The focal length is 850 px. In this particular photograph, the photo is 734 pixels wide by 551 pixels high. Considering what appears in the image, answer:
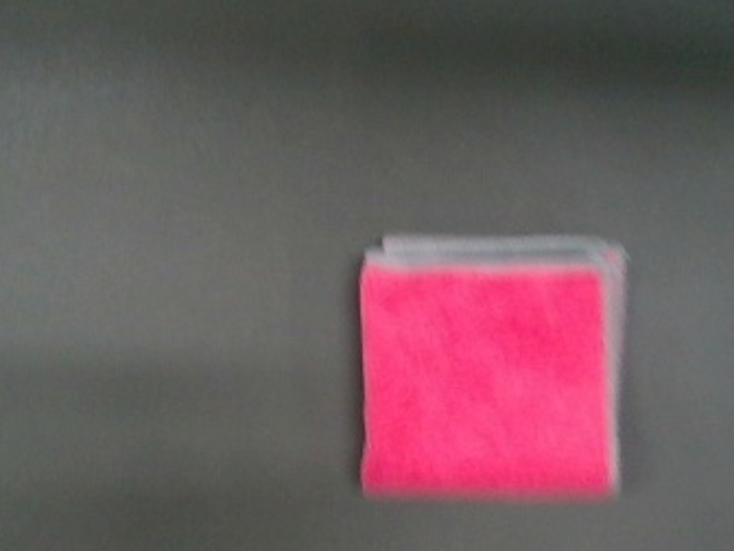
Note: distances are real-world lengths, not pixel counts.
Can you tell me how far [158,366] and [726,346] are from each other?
27.9cm

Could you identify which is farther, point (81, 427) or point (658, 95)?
point (81, 427)

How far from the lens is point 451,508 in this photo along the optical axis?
1.372 feet

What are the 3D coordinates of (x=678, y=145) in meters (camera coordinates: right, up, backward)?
(0.145, 0.060, -0.402)

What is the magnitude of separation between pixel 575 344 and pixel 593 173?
0.266ft

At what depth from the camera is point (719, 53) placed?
1.306 ft

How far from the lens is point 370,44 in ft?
1.34

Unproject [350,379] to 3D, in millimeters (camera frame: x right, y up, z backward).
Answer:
(-8, -52, -417)

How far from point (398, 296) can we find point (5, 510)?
23.7 cm

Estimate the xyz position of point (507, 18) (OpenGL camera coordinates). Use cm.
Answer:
(6.5, 11.8, -40.3)

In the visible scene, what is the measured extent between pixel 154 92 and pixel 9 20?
79 mm

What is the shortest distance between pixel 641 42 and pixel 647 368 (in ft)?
0.50

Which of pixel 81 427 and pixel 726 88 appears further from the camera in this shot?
pixel 81 427

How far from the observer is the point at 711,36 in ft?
1.30

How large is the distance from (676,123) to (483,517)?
0.21m

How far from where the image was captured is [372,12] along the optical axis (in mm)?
406

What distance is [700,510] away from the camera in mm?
411

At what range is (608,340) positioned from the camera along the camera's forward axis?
394 millimetres

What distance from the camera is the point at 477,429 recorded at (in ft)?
1.30

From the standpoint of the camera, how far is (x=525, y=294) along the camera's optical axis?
0.39m
